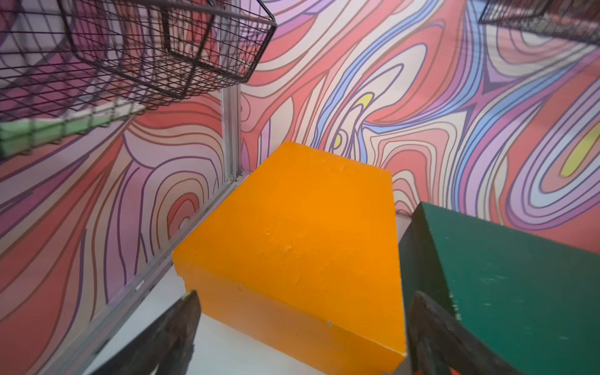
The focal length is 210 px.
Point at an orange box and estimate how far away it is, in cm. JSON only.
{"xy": [288, 263], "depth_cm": 23.9}
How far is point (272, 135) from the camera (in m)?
0.55
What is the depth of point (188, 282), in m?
0.25
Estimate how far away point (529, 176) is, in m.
0.46
